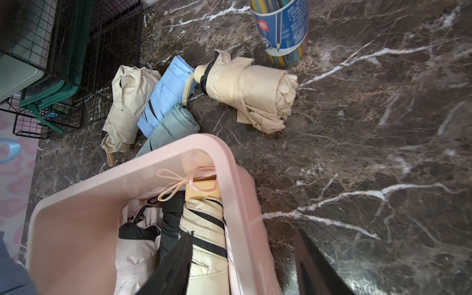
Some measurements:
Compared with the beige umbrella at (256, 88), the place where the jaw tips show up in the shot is lower.
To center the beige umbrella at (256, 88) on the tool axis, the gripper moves 0.02 m right and 0.06 m up.
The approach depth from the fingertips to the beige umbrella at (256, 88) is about 0.17 m.
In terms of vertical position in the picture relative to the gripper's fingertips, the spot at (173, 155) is further up.
